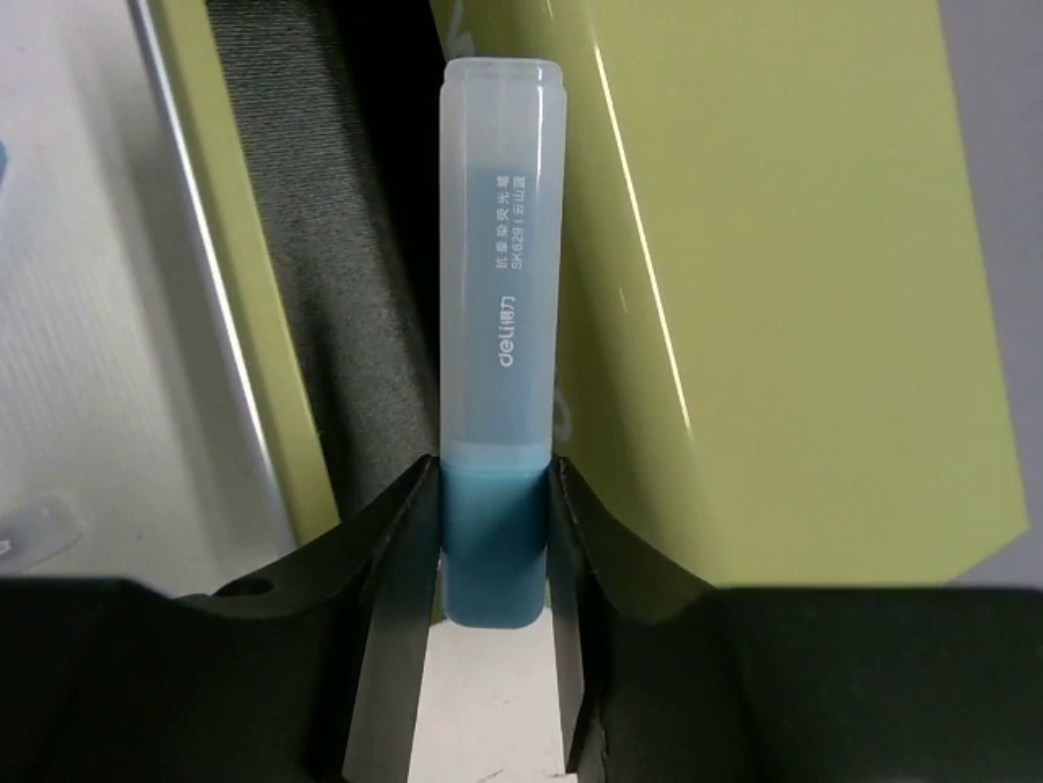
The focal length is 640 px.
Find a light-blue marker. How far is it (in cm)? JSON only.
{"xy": [501, 105], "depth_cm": 11.9}
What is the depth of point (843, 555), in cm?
17.6
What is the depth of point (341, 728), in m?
0.065
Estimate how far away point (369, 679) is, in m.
0.072
